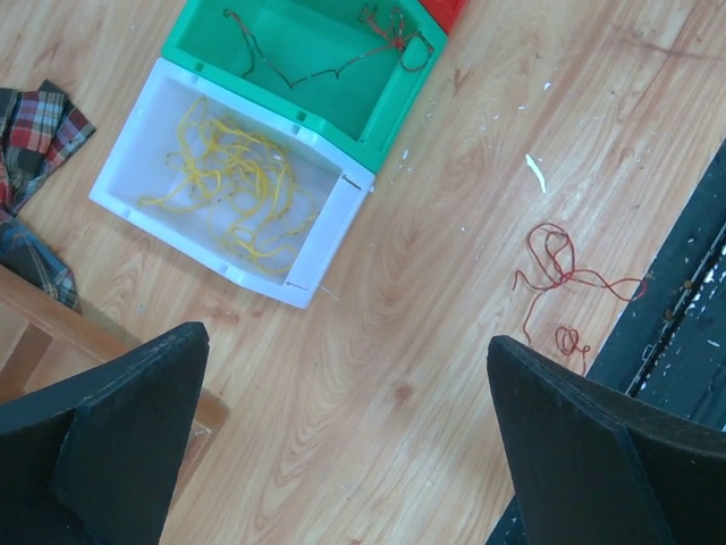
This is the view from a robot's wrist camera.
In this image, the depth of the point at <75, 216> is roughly 45.2 cm.
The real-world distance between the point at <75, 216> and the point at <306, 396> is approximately 27.7 cm.
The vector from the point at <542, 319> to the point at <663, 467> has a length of 34.2 cm.
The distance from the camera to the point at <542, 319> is 39.3 cm.
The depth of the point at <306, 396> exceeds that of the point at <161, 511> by 29.9 cm.
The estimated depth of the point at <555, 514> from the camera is 9.9 cm.
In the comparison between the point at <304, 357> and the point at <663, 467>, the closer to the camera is the point at <663, 467>.
